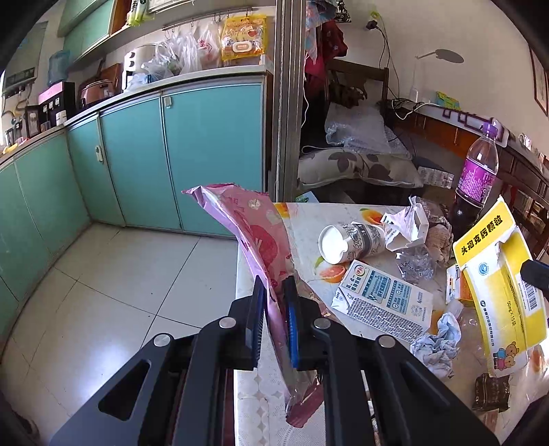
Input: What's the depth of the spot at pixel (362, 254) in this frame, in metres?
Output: 0.270m
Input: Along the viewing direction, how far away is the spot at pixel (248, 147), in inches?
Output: 28.7in
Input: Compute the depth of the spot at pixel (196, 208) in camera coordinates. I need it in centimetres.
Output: 91.5cm
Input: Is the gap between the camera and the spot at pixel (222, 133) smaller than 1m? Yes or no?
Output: yes
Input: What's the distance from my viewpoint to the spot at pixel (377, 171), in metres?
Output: 0.668m
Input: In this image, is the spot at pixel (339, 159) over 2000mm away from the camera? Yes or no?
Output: no
